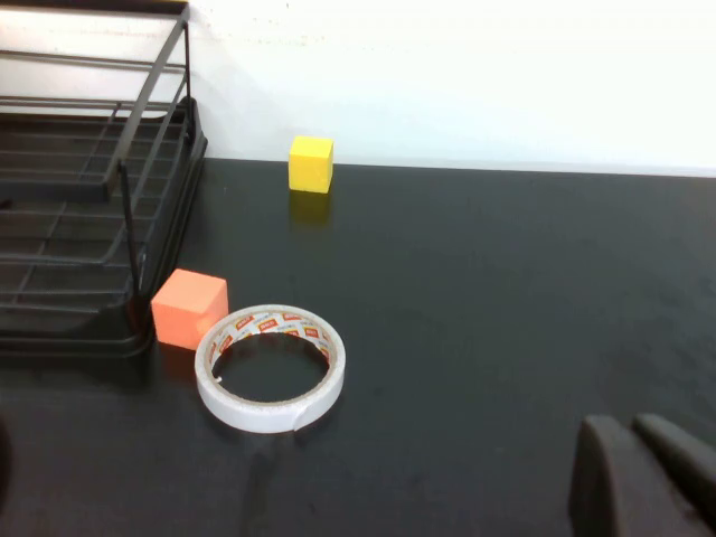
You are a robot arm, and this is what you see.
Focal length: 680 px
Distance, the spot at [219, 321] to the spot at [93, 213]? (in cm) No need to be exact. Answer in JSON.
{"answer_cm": 17}

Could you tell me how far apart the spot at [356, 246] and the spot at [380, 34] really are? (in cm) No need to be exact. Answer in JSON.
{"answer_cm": 20}

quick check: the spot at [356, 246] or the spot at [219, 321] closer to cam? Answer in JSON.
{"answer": "spot at [219, 321]"}

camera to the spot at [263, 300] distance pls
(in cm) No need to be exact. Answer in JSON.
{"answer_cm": 49}

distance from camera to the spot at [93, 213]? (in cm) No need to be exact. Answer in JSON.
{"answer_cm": 54}

